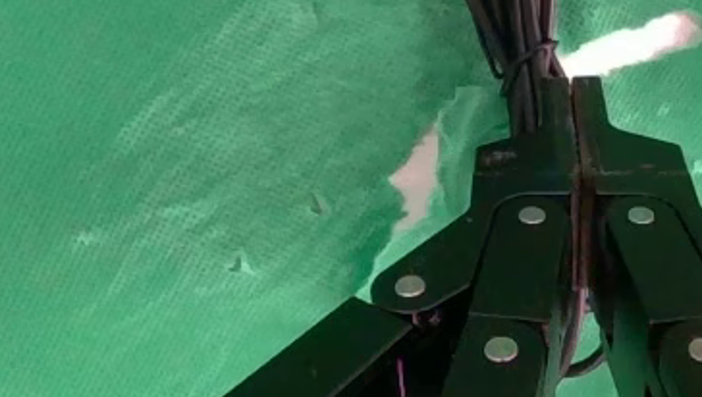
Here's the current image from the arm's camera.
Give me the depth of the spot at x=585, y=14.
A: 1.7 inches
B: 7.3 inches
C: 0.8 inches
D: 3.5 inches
B
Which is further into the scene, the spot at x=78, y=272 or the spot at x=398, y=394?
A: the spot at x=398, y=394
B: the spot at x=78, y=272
B
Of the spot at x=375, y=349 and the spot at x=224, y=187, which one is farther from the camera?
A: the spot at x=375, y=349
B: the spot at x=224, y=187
B
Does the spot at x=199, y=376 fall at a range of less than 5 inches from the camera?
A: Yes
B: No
B
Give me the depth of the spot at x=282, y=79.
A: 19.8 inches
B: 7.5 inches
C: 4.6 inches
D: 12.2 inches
B
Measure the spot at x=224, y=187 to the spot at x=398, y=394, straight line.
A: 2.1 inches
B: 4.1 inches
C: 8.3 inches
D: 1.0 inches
B
